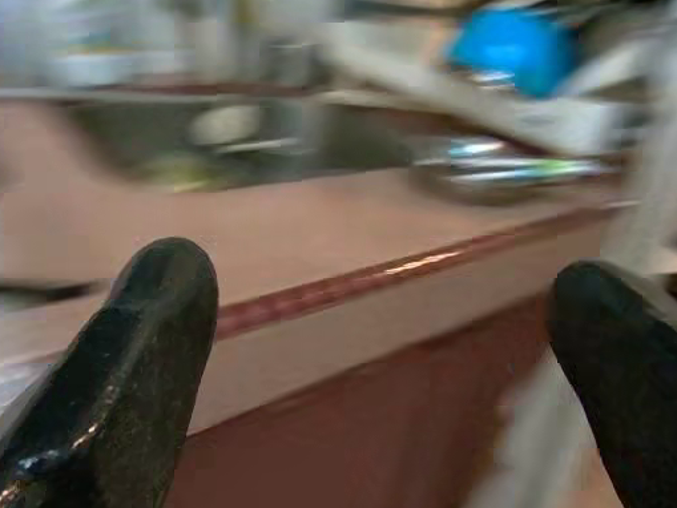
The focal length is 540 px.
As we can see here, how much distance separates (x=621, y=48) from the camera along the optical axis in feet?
1.732

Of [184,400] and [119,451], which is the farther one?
[184,400]

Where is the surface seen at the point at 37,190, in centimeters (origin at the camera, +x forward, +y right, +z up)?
(38.2, -21.3, 4.5)

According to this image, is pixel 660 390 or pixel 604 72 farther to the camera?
pixel 604 72

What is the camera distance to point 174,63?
2.475 ft

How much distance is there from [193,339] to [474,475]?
829mm

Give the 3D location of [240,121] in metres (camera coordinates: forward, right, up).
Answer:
(0.742, -0.136, 0.182)

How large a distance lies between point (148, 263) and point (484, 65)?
1.765 feet

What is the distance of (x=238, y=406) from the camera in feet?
1.032

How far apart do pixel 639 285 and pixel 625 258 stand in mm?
538

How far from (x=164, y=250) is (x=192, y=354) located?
1.9cm

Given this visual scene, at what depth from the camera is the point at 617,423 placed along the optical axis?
7.8cm

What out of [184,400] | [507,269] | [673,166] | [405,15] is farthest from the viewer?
[405,15]

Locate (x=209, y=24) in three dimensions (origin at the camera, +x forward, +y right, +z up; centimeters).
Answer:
(70.0, -16.8, 29.9)

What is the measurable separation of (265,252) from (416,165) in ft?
0.754

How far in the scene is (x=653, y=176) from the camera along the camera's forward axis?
528 mm

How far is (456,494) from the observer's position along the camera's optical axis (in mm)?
825

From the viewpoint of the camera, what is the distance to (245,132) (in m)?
0.756

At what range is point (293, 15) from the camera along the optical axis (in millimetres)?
796

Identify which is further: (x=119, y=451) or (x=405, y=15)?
(x=405, y=15)

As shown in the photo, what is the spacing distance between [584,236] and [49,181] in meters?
0.461

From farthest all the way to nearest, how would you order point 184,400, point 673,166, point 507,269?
point 673,166 → point 507,269 → point 184,400

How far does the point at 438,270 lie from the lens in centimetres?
38.4
